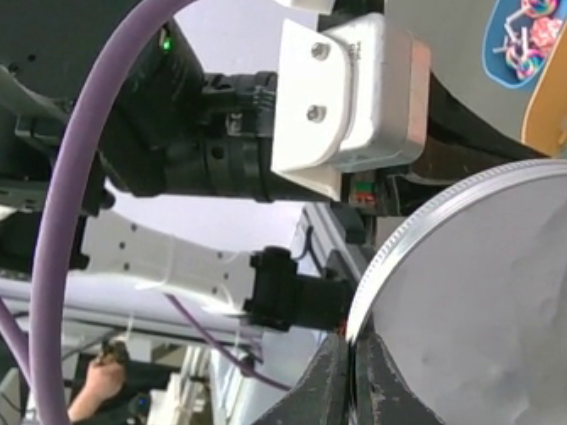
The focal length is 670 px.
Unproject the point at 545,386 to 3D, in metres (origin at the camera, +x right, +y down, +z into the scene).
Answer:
(0.064, 0.043, 0.154)

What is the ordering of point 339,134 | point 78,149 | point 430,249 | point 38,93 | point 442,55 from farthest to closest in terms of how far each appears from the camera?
point 442,55 > point 38,93 > point 339,134 > point 78,149 > point 430,249

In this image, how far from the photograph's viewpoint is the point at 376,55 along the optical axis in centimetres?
19.7

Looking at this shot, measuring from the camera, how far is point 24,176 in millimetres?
307

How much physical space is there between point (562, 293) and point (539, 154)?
190 millimetres

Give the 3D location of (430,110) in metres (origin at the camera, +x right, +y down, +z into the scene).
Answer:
(0.061, -0.042, 0.271)

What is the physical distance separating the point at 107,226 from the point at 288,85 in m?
0.407

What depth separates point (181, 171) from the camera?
29.9cm

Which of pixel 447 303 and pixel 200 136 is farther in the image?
pixel 200 136

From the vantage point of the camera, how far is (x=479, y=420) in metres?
0.153

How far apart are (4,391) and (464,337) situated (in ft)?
3.721

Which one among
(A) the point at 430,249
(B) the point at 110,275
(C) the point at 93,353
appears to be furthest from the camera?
(C) the point at 93,353

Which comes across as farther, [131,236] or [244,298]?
[244,298]

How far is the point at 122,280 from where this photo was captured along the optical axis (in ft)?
2.016

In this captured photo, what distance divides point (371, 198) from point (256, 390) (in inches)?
35.83

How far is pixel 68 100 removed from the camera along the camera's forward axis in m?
0.229

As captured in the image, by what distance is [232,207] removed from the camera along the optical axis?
106.8 centimetres

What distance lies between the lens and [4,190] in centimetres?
31.4

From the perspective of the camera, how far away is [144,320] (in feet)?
3.540

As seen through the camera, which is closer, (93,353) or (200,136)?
(200,136)

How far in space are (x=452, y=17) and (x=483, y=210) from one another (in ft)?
1.939

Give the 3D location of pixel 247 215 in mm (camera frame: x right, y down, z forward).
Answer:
(-54, 7, 1077)

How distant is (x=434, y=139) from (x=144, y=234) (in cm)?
39.5
